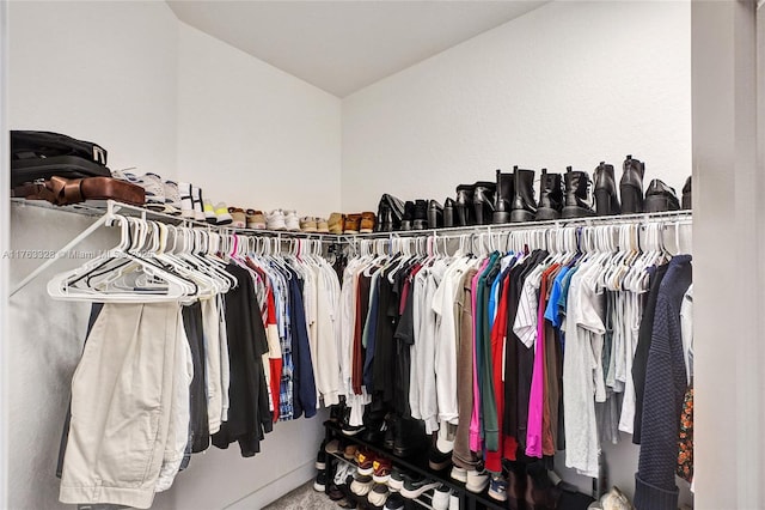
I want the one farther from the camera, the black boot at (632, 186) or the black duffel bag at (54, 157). the black boot
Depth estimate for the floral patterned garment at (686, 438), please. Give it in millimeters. 1375 mm
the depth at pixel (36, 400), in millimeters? 1583 mm
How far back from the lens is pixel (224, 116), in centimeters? 267.3 cm
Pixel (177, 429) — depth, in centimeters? 153.4 cm
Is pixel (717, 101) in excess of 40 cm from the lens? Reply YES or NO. YES
